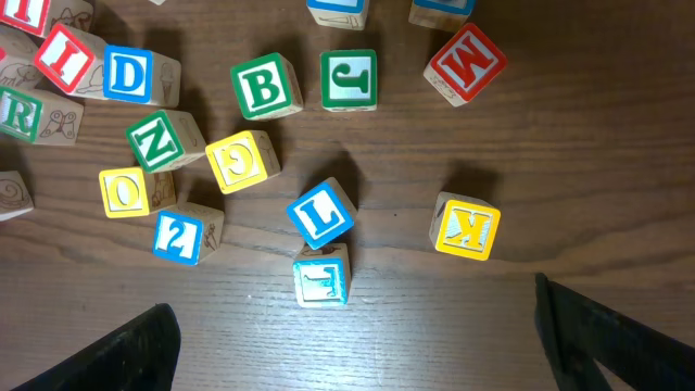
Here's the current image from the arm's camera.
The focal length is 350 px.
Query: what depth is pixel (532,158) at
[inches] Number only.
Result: 8.5
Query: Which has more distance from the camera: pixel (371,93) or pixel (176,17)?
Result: pixel (176,17)
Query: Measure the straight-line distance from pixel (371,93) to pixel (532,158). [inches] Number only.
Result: 4.3
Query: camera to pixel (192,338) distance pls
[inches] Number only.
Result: 10.2
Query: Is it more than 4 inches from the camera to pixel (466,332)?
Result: yep
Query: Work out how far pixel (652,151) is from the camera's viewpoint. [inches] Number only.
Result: 8.2
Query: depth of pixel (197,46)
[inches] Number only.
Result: 8.9
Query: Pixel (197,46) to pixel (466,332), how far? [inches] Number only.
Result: 10.2
